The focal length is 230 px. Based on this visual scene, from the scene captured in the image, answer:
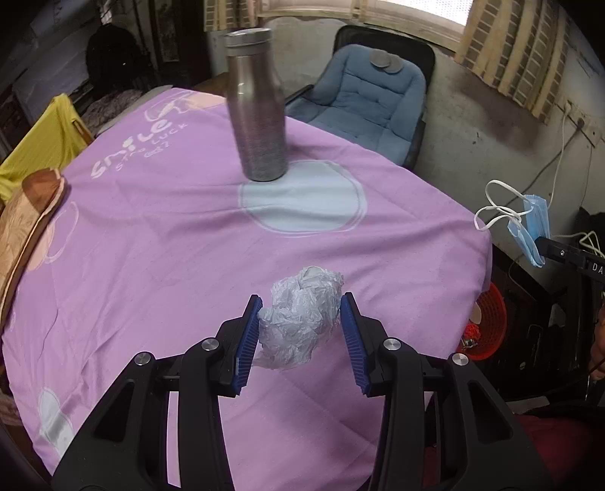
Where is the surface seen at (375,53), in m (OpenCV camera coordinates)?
(0.278, -0.730, 0.648)

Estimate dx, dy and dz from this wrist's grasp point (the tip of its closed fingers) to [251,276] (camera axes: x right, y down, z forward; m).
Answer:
(-0.058, 0.004, 0.121)

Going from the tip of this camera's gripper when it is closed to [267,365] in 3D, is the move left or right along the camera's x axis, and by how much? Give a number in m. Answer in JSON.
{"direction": "left", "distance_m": 0.021}

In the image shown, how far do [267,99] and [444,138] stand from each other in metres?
0.96

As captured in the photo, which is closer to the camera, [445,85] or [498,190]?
[445,85]

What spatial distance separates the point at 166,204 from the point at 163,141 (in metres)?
0.21

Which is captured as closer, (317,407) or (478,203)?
(317,407)

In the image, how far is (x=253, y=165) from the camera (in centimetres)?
30.0

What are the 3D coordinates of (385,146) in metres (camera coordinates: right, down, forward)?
(0.310, -0.364, 0.799)

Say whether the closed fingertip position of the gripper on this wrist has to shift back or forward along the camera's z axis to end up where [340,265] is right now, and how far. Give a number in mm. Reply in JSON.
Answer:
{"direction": "forward", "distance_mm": 126}

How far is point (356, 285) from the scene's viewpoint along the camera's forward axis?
0.805ft

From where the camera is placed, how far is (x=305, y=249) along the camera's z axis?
0.877 feet

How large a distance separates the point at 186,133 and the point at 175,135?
29mm

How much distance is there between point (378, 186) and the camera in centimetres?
31.1

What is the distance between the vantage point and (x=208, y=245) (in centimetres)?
27.1

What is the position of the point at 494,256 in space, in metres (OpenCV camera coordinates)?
(1.124, 0.087, 1.038)

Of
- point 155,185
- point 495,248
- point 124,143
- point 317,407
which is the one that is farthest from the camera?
point 495,248

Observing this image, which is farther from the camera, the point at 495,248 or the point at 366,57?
the point at 495,248

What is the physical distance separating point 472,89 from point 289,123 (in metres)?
0.80

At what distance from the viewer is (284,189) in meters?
0.31

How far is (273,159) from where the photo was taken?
298 millimetres

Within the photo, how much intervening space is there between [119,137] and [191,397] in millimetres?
681

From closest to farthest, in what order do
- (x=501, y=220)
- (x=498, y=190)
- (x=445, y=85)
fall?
(x=445, y=85), (x=498, y=190), (x=501, y=220)

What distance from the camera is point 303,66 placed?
990mm

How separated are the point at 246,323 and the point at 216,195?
0.833 feet

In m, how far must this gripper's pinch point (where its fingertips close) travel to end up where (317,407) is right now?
0.13

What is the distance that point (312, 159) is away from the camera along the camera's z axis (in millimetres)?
341
